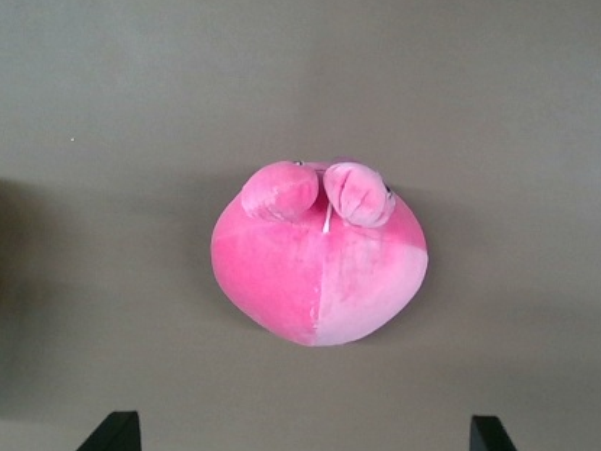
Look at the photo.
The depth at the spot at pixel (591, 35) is 51 cm.
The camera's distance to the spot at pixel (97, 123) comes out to 57 cm.
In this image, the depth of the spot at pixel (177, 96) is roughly 56 cm.
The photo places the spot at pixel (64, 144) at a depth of 57 cm.
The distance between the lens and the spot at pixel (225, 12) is 54 cm.
